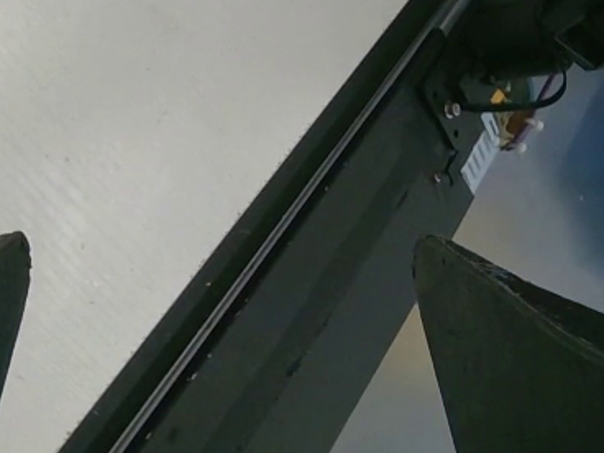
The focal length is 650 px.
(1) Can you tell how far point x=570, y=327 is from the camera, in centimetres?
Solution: That's 9.6cm.
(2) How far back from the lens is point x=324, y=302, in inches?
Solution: 17.2in.
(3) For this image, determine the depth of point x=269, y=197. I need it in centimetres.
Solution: It's about 40.6cm away.
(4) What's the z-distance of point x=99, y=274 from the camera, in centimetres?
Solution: 32.4cm, roughly.
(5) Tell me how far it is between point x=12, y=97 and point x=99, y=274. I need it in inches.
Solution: Looks like 3.9in.
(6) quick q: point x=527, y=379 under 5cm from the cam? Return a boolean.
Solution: False
